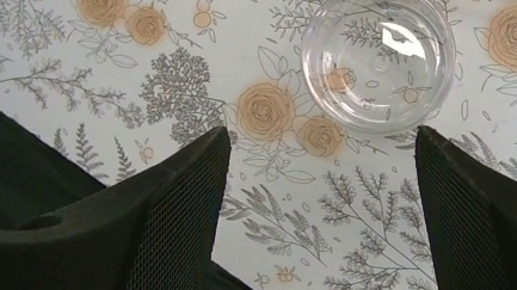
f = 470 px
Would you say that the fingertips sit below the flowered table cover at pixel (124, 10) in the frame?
yes
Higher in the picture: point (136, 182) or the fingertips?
the fingertips
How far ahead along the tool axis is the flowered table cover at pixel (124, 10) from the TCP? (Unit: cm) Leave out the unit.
17.0
